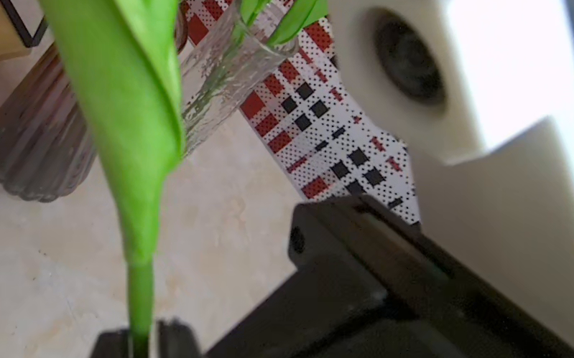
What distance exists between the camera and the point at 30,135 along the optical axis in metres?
0.362

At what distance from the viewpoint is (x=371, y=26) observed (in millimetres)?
95

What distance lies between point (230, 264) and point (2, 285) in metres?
0.249

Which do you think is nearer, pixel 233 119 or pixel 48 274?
pixel 48 274

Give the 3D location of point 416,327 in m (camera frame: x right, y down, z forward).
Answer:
(0.024, 0.027, 0.118)

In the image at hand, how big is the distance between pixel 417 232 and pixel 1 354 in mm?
343

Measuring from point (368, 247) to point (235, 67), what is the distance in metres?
0.350

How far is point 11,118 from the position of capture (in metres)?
0.368

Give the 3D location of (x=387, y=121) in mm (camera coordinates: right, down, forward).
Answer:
(18, -11, 104)

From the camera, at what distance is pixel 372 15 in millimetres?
93

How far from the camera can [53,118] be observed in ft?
1.150

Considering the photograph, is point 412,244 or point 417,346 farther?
point 412,244

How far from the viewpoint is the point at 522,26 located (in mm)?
81

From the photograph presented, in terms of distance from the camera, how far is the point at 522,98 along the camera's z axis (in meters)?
0.087

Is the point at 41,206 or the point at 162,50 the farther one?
the point at 41,206

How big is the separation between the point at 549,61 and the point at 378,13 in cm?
2.5

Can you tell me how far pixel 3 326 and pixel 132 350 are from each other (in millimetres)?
349

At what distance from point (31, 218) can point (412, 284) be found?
1.252 feet

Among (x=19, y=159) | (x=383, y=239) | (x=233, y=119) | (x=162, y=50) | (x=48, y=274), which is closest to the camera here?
(x=162, y=50)

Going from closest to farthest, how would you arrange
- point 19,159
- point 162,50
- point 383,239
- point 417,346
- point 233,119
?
point 162,50, point 417,346, point 383,239, point 19,159, point 233,119

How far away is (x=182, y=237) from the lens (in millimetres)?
529

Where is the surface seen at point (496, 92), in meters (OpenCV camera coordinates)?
(0.030, -0.013, 0.086)

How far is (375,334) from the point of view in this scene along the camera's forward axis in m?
0.118
